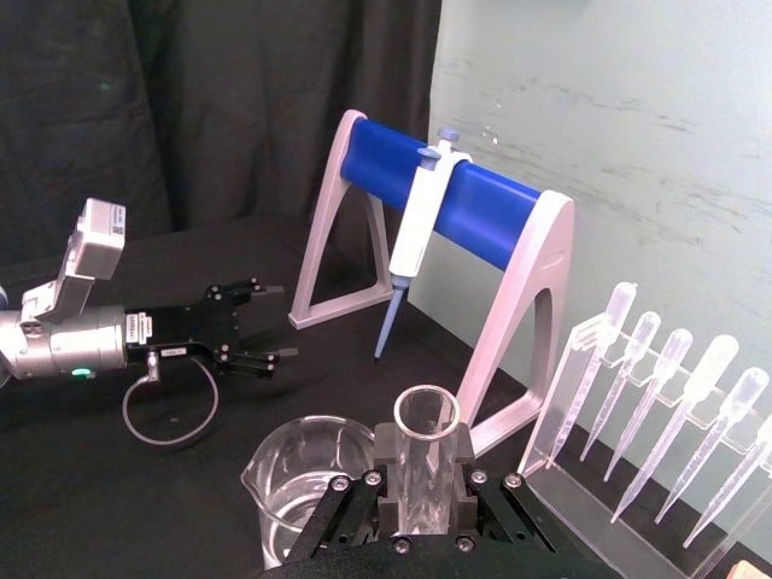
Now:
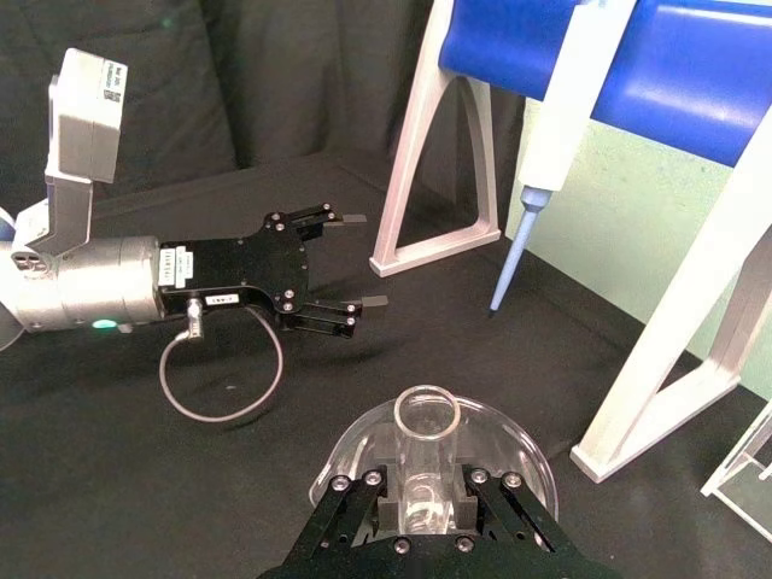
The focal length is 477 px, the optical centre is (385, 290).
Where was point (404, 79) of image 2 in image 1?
[322, 159]
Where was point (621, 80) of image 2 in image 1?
[450, 210]
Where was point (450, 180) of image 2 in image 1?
[362, 240]
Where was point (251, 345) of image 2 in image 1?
[191, 386]
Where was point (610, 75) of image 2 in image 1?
[443, 207]
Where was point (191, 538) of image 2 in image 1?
[146, 532]
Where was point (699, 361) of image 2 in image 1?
[523, 389]
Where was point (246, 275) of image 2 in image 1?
[193, 334]
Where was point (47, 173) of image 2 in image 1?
[66, 272]
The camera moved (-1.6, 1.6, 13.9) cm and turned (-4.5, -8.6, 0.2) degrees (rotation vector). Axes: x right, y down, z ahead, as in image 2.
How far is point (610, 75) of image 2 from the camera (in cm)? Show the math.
Same point in image 1: (443, 207)
Lens distortion: small
With the camera's turn undone = (443, 207) rotated by (4.5, 8.6, -0.2) degrees = (519, 164)
Disparity in x = 519 − 610 = -91 px
Pixels from centre = 519 − 385 = 134 px
Depth = (focal length × move right − pixels from centre × move ahead) ÷ disparity = (477 × (-1.6) − 134 × 13.9) ÷ (-91) = (-763.2 − 1862.6) ÷ (-91) = -2625.8 ÷ (-91) = 28.9 cm
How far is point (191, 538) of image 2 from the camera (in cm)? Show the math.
Same point in image 1: (146, 532)
Lens distortion: small
With the camera's turn undone = (146, 532) rotated by (4.5, 8.6, -0.2) degrees = (237, 475)
Disparity in y = 475 − 538 = -63 px
Pixels from centre = 475 − 290 = 185 px
Depth = (focal length × move down − pixels from centre × move ahead) ÷ disparity = (477 × 1.6 − 185 × 13.9) ÷ (-63) = (763.2 − 2571.5) ÷ (-63) = -1808.3 ÷ (-63) = 28.7 cm
